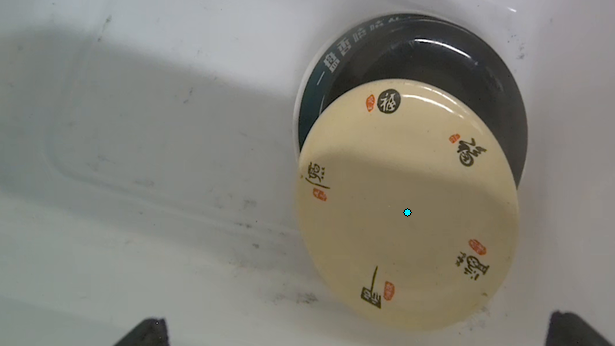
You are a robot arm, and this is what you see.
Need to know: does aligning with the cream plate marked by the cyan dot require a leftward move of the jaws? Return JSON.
{"value": false}
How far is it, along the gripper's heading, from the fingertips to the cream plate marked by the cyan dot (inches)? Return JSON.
{"value_in": 5.0}
